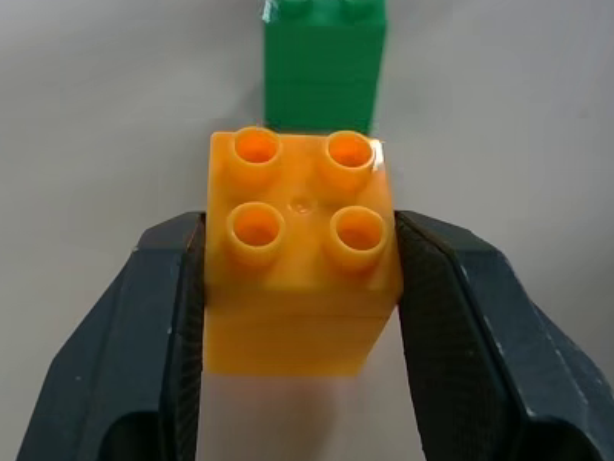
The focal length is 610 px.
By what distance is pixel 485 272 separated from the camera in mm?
77

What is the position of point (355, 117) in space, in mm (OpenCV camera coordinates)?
(13, -32, 169)

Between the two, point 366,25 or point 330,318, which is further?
point 366,25

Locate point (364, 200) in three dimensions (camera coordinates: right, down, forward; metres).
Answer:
(0.009, -0.005, 0.103)

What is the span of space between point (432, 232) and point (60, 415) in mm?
55

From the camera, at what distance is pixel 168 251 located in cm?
8.1

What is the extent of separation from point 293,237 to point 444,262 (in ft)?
0.086

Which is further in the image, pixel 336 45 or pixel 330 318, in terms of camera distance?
pixel 336 45

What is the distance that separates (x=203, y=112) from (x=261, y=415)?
101 millimetres

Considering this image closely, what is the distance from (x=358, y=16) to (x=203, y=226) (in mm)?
76

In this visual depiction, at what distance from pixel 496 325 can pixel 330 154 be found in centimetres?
4.6

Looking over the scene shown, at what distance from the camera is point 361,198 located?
0.103 metres

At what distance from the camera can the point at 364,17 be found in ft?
0.481

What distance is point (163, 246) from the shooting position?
8.2 cm

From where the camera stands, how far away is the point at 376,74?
0.158 metres

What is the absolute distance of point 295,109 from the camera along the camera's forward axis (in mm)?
168

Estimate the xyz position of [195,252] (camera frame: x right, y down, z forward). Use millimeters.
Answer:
(-16, 3, 87)

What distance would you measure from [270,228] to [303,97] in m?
0.079

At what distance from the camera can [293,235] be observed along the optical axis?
0.098 meters

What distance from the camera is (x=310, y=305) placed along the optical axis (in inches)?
3.84
